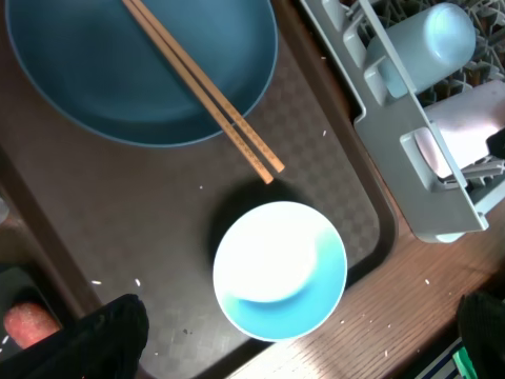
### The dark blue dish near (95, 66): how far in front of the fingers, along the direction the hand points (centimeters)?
Approximately 24.7 cm.

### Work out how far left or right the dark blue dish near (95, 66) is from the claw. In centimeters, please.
I'd say 18.2 cm left.

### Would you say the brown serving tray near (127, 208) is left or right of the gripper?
The brown serving tray near (127, 208)? left.

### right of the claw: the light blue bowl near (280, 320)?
No.

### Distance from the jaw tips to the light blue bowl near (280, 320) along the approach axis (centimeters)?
16.4 cm forward.

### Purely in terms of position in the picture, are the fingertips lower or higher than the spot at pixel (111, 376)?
The fingertips are higher in the picture.

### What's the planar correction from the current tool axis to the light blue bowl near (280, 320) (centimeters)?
Move the gripper 1.8 cm left and 17.9 cm down.

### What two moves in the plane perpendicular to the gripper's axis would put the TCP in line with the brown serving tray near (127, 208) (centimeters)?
Shift 15.4 cm left and 7.7 cm down.

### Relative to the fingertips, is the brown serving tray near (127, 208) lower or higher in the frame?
The brown serving tray near (127, 208) is higher in the frame.

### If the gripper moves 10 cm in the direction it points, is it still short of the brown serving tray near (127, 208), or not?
Yes.

